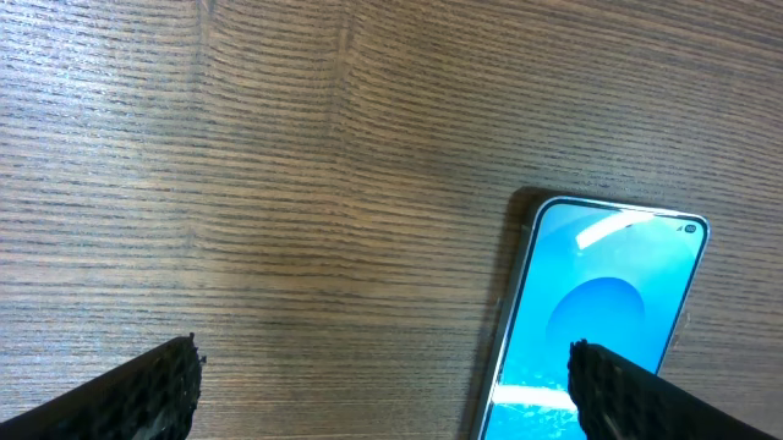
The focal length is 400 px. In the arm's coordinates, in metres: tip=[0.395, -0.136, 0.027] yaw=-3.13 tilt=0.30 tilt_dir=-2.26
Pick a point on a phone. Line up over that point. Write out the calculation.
Phone: pixel (609, 254)
Going straight down, the gripper lands at: (367, 296)
Gap right in the picture: about 0.084 m
Gap up in the picture: about 0.013 m
Picture right, in the arm's axes = (cos(yaw), sin(yaw)) = (cos(-3.13), sin(-3.13)) = (-1.000, -0.012)
Picture up, in the arm's axes = (-sin(yaw), cos(yaw)) = (0.012, -1.000)
Move = gap right * picture right + gap up * picture up = 0.084 * (-1.000, -0.012) + 0.013 * (0.012, -1.000) = (-0.084, -0.014) m
Target = tip + move = (0.395, -0.136) + (-0.084, -0.014) = (0.311, -0.150) m
Length of the move = sqrt((-0.084)^2 + (-0.014)^2) = 0.085 m
Lined up before moving (within 0.02 m)? 0.085 >= 0.02, so no
